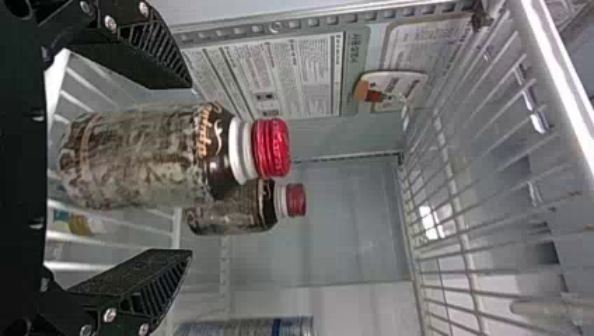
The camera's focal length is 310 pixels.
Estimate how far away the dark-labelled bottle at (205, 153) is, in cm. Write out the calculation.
Actual size ~ 12.9 cm
Edge pixels: (59, 157), (288, 152)
Size in pixels = sqrt((288 - 59)**2 + (157 - 152)**2) = 229 px
Depth = focal length * actual size / size in pixels = 310 * 12.9 / 229 = 17.5 cm
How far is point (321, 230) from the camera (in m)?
0.480
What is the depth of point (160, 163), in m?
0.165
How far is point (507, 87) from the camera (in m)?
0.202
